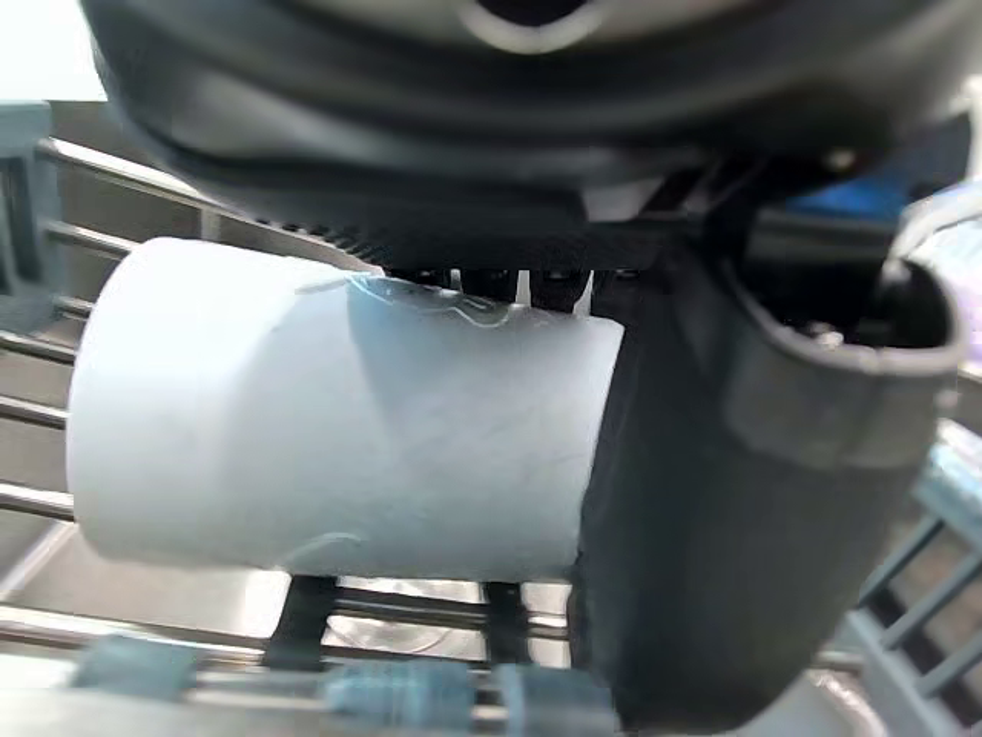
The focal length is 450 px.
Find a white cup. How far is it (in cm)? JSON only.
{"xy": [322, 413], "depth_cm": 7.4}
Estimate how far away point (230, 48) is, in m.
0.038
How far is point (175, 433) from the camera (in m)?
0.070
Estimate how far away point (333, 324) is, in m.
0.079
